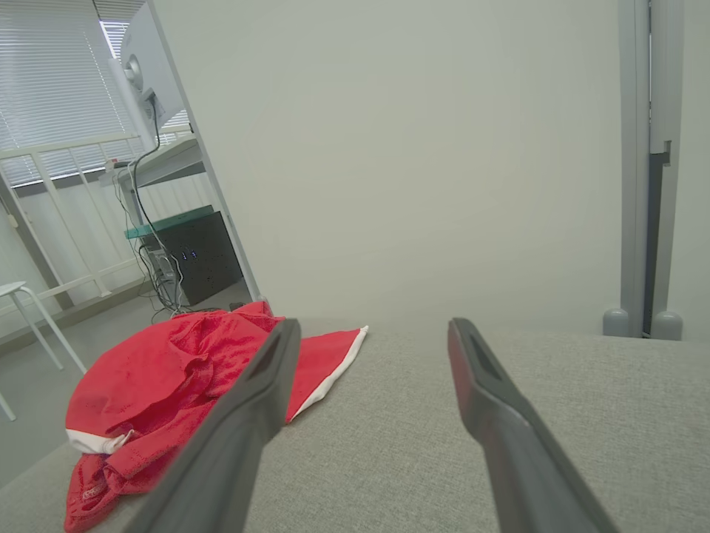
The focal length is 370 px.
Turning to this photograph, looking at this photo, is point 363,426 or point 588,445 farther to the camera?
point 363,426

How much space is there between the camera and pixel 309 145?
83.3 cm

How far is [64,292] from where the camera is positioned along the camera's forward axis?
238.0 centimetres

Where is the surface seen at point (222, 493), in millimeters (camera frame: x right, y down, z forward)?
(-22, 38, 59)

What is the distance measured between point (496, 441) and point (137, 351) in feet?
1.313

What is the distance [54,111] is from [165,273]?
120.2 cm

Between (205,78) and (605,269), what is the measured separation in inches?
38.25

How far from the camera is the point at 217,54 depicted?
88.4 centimetres

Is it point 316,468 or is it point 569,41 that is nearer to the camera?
point 316,468

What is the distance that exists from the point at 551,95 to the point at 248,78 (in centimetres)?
64.1

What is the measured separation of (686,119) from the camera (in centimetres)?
45.8

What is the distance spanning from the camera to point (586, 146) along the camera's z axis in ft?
1.756

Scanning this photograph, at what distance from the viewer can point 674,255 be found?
0.513 metres

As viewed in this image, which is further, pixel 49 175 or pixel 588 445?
pixel 49 175

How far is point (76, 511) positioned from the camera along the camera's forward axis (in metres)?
0.273

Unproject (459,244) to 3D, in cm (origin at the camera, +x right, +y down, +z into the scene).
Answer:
(20.4, -4.2, 71.0)

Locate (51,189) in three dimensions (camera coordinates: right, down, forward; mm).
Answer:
(-1870, -475, 2312)

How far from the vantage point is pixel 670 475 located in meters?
0.181

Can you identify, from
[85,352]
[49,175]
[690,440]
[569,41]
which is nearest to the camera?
[690,440]

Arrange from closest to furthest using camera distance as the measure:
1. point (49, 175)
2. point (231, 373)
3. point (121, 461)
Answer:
1. point (121, 461)
2. point (231, 373)
3. point (49, 175)

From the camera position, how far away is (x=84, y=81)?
92.81 inches

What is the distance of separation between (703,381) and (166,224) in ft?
6.493

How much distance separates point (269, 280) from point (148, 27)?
35.89 inches
